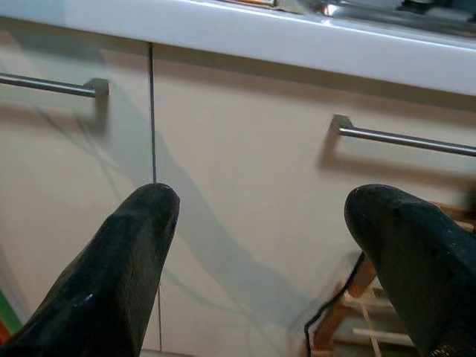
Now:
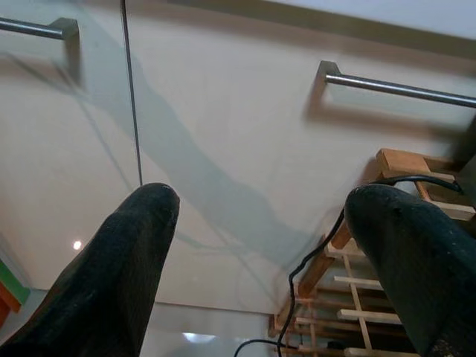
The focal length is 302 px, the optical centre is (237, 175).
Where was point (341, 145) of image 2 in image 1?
hidden
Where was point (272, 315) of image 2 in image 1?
out of view
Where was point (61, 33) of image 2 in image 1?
[94, 91]
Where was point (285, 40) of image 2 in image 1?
[300, 97]
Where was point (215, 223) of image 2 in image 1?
[228, 269]
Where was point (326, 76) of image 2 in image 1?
[339, 130]
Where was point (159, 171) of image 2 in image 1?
hidden
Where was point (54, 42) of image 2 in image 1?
[86, 99]
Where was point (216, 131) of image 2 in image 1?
[232, 179]
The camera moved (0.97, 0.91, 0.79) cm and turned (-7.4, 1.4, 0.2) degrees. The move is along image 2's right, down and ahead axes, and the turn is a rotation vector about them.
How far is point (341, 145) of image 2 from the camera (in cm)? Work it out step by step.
Same point in image 1: hidden, so can't triangulate
Depth ≈ 35.0 cm
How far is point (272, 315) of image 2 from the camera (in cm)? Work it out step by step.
Same point in image 1: out of view, so can't triangulate
Depth ≈ 79.0 cm
